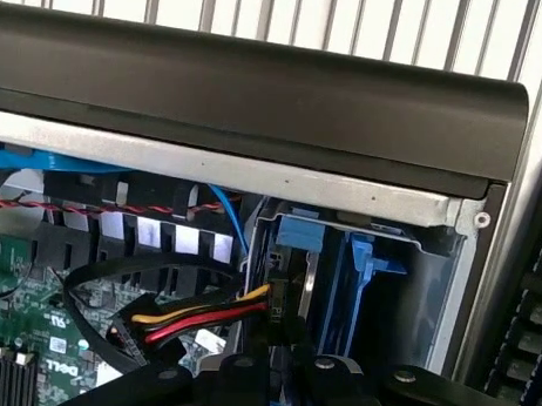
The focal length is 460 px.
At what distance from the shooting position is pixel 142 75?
0.15m

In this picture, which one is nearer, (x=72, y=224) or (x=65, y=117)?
(x=65, y=117)

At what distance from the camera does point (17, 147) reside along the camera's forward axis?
0.545 feet

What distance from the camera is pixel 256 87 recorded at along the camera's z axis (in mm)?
146

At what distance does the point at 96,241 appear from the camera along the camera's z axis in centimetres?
24.7

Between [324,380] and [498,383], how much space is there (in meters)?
0.26

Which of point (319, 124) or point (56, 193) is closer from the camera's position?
point (319, 124)

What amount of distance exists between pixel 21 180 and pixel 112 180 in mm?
56

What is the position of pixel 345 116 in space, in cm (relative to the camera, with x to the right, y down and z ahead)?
(2.3, -2.7, 14.5)

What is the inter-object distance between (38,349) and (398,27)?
0.35 metres

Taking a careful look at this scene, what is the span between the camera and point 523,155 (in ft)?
1.02

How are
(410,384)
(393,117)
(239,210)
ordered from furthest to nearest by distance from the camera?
(239,210) → (393,117) → (410,384)

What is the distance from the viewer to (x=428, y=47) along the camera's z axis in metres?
0.31

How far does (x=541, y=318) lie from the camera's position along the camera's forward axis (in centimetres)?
28.9

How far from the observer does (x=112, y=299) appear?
0.33 m

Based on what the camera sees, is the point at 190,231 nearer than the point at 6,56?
No

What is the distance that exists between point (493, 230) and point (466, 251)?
10 millimetres

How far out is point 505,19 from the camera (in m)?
0.30

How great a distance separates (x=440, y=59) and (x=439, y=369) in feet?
0.72

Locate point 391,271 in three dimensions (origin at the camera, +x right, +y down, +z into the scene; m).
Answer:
(0.050, 0.029, 0.198)

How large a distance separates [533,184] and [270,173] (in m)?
0.24

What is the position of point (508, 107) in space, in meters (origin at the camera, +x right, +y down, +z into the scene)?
(0.071, -0.029, 0.143)

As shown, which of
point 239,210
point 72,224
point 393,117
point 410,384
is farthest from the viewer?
point 72,224
